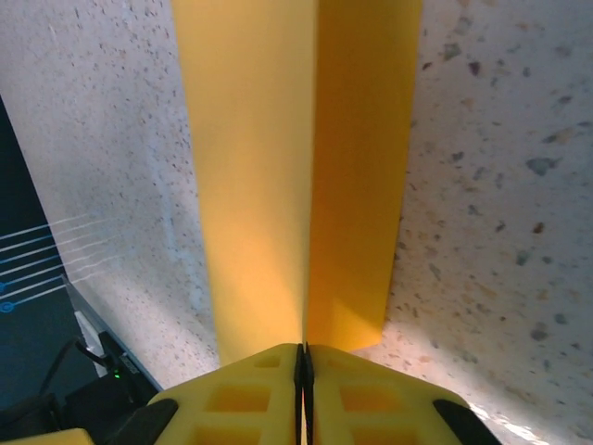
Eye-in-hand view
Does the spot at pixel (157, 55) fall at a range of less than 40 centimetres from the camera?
yep
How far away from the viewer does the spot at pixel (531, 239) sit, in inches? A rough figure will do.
The spot at pixel (531, 239) sits about 3 inches away.
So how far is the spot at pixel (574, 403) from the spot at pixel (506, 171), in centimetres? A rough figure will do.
That's roughly 5 centimetres.
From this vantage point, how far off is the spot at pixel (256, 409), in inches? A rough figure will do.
Its depth is about 3 inches.
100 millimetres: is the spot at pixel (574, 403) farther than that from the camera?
nope
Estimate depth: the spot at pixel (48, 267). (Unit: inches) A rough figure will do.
24 inches from the camera.
